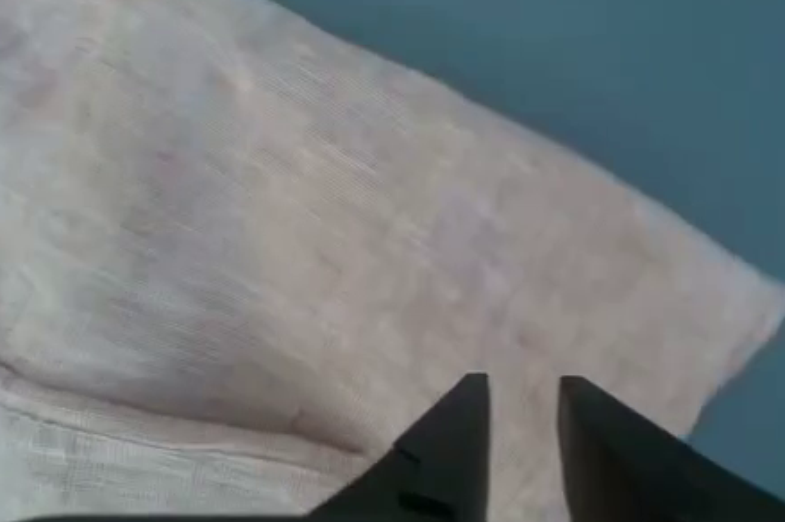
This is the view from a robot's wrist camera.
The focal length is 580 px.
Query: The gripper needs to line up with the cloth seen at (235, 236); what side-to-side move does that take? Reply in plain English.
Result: It comes to 7.6 centimeters left.
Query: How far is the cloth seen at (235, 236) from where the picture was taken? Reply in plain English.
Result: Approximately 16.6 centimeters.
